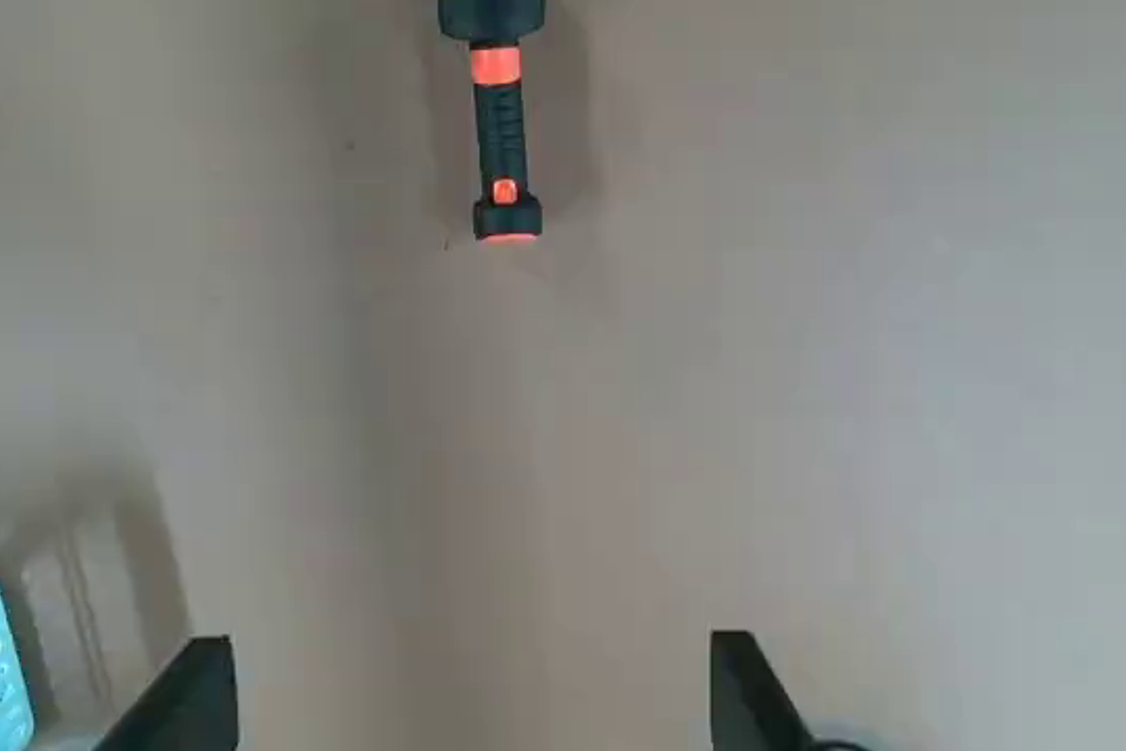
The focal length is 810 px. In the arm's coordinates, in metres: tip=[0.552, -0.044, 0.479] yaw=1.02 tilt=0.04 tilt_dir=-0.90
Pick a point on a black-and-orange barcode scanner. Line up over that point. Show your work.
Black-and-orange barcode scanner: at (491, 7)
Spot straight below the gripper: (524, 329)
Gap right in the picture ~ -0.018 m
Gap up in the picture ~ 0.212 m
Picture right, in the arm's axes = (cos(yaw), sin(yaw)) = (cos(1.02), sin(1.02)) = (0.523, 0.852)
Picture up, in the arm's axes = (-sin(yaw), cos(yaw)) = (-0.852, 0.523)
Move = gap right * picture right + gap up * picture up = -0.018 * (0.523, 0.852) + 0.212 * (-0.852, 0.523) = (-0.190, 0.096) m
Goal = tip + move = (0.552, -0.044) + (-0.190, 0.096) = (0.362, 0.052) m
Distance to move = sqrt((-0.190)**2 + 0.096**2) = 0.213 m
Already lined up (within 0.02 m)? 0.213 >= 0.02, so no
